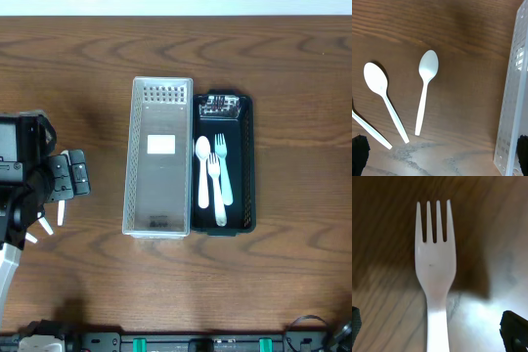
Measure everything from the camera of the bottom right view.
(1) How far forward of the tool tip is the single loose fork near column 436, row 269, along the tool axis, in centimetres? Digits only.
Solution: 2
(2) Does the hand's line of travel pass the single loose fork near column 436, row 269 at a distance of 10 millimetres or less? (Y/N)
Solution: N
